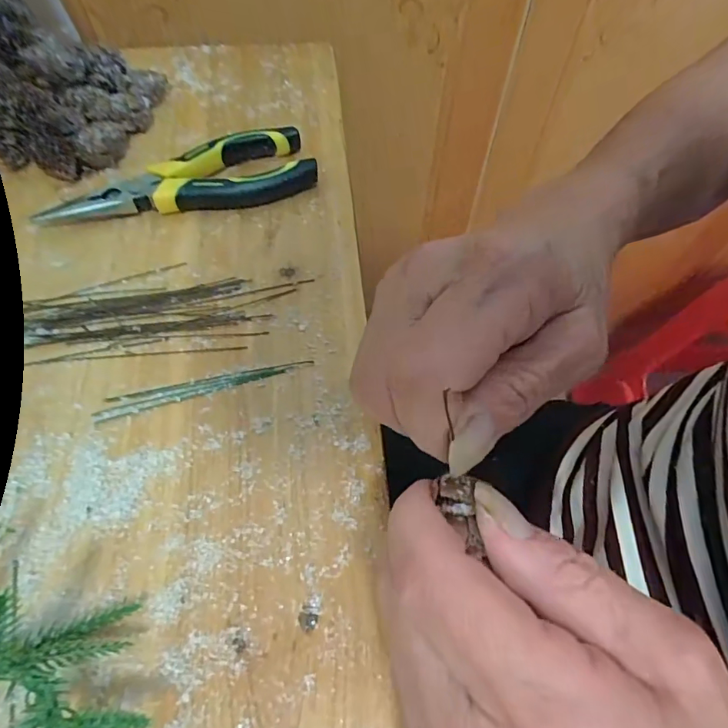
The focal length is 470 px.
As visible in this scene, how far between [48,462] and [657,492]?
29.1 centimetres

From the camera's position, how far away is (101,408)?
21.8cm

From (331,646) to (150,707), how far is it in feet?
0.208

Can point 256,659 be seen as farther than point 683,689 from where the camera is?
Yes

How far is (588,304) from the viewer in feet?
0.483

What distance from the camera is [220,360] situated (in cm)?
23.4

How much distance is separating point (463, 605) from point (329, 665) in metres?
0.090

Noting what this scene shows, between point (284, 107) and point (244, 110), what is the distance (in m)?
0.028

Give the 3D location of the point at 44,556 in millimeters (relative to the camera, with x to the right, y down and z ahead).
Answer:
(-125, 75, 185)

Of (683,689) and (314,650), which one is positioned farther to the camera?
(314,650)

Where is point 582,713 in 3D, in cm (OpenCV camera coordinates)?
(4.2, 6.8, 9.2)

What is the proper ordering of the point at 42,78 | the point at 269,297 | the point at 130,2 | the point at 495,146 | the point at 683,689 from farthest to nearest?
the point at 495,146, the point at 130,2, the point at 42,78, the point at 269,297, the point at 683,689

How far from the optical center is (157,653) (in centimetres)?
17.0

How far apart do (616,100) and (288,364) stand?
531 millimetres

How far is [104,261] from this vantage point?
10.40 inches

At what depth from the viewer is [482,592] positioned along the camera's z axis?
109 millimetres

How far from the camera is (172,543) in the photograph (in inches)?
7.45

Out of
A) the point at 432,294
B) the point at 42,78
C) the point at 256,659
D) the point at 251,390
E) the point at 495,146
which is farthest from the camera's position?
the point at 495,146

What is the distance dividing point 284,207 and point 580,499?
0.821 ft

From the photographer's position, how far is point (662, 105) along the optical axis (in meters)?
0.239

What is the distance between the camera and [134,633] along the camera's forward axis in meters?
0.173

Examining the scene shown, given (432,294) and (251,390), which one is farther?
(251,390)

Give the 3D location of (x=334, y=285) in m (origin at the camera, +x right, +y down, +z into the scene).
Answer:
(-0.016, -0.043, 0.262)
